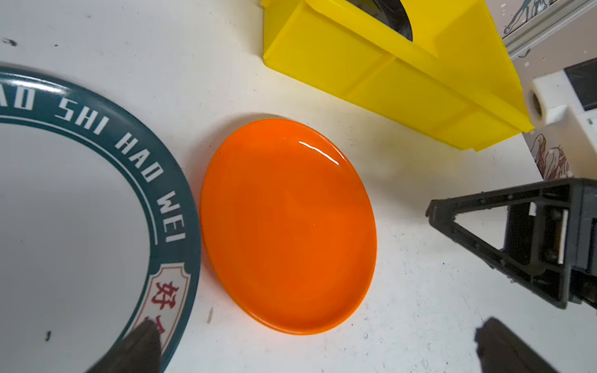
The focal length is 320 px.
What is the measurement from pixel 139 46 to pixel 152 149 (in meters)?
0.088

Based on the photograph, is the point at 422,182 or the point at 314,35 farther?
the point at 422,182

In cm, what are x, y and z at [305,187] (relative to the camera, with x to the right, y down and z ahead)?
(0.7, 0.0, 27.3)

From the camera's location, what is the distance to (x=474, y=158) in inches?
19.10

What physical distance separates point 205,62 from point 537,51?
764 millimetres

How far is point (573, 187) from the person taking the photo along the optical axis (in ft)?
0.560

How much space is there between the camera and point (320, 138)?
285mm

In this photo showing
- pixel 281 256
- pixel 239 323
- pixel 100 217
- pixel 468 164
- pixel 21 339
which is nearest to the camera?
pixel 21 339

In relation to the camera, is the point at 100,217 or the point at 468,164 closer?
the point at 100,217

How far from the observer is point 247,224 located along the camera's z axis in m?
0.234

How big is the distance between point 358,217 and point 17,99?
0.785 ft

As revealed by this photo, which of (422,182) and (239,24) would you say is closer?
(239,24)

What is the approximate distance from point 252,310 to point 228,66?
186mm

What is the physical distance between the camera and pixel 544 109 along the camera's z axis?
0.685ft

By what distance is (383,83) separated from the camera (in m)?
0.320

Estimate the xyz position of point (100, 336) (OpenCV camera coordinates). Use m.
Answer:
(-0.098, 0.069, 0.176)

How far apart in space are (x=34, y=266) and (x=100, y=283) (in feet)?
0.097

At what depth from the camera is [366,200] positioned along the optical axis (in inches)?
11.54

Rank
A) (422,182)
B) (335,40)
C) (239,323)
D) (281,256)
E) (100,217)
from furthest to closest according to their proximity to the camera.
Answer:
(422,182) → (335,40) → (281,256) → (239,323) → (100,217)

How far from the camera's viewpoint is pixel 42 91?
0.600ft

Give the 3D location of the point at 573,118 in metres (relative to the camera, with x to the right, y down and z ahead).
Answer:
(0.181, -0.042, 0.201)

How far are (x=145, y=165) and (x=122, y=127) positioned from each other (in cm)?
2.5

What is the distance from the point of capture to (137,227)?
20.0cm
